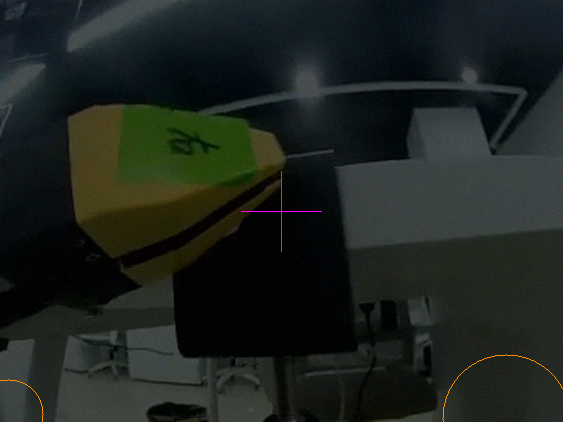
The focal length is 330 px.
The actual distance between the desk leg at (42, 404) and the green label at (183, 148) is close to 53.9 centimetres.
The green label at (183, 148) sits 6.0 centimetres from the camera.
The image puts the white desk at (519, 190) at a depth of 7.5 centimetres.
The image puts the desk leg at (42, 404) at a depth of 33.5 centimetres.
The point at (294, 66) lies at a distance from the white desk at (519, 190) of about 316.5 centimetres.
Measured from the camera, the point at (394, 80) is 304.9 centimetres away.
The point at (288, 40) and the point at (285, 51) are 13.0 centimetres apart.
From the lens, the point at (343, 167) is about 8.8 centimetres away.
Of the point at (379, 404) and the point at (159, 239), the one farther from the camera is the point at (379, 404).
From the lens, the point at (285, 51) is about 273.0 centimetres away.
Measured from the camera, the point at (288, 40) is 261.5 centimetres away.
